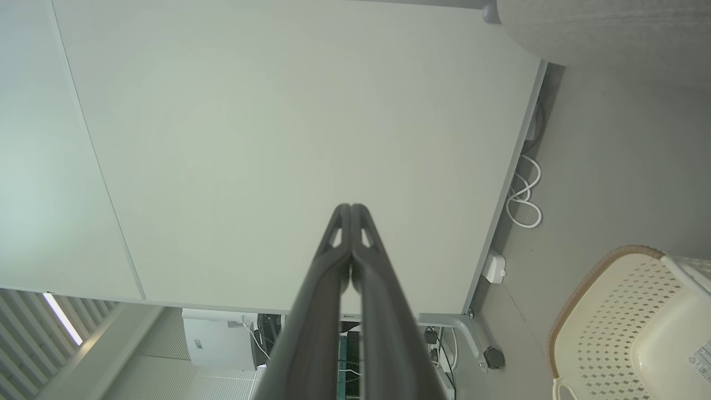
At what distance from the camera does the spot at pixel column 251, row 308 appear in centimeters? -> It's roughly 100.6 centimeters from the lens.
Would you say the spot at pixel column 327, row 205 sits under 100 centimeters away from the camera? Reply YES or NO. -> YES
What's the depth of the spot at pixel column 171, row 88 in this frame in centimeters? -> Roughly 65.7 centimeters.
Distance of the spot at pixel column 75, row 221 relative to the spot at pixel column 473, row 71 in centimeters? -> Around 123.9 centimeters.
